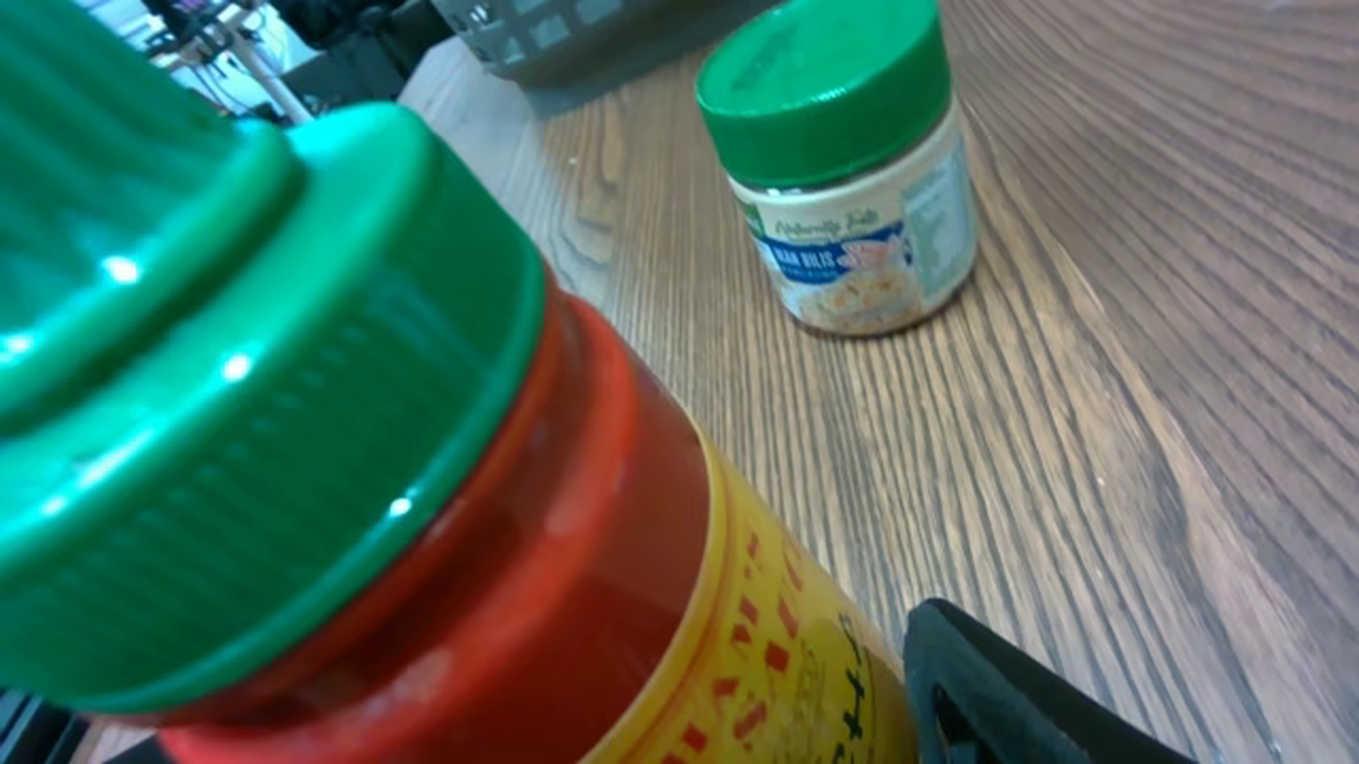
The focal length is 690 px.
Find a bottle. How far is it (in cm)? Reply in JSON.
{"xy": [389, 542], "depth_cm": 4.9}
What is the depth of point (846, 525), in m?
0.18
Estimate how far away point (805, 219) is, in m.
0.19
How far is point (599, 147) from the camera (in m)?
0.40
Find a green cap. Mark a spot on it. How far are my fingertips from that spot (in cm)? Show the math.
Where the fingertips would meet: at (671, 632), depth: about 9.5 cm
Green cap: at (822, 83), depth: about 16.5 cm
Ahead = object depth - fingertip depth = 16.5 - 9.5 = 7.0 cm
Right of the fingertips: about 3.6 cm
Down from the fingertips: about -10.6 cm
Distance = sqrt(ahead^2 + right^2 + down^2) = sqrt(7.0^2 + 3.6^2 + (-10.6)^2) = 13.2 cm
